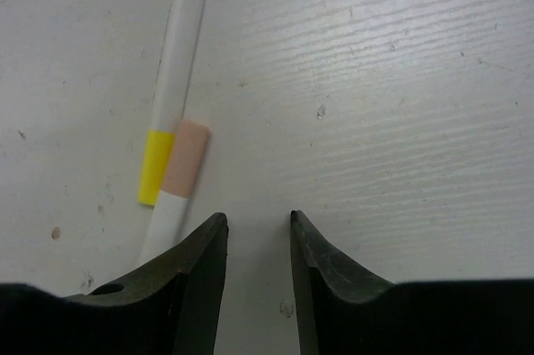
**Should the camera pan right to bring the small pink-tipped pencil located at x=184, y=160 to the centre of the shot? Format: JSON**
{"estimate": "no"}

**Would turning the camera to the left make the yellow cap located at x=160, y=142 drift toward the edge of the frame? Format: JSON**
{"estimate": "no"}

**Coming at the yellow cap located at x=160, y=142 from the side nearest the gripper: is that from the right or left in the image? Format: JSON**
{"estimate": "right"}

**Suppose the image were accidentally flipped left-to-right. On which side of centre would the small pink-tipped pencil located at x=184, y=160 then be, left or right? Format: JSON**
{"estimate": "right"}

